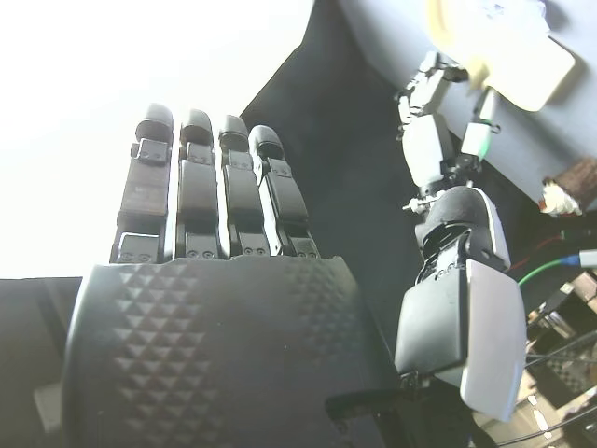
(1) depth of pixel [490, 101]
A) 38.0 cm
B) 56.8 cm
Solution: A)
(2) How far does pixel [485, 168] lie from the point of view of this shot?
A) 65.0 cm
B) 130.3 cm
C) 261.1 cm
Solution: A)
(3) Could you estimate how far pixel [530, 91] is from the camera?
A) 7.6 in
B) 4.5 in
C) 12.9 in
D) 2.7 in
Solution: C)
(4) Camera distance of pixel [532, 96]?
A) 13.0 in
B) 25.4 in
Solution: A)
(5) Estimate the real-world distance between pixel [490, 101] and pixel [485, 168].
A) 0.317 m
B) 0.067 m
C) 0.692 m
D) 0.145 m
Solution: A)
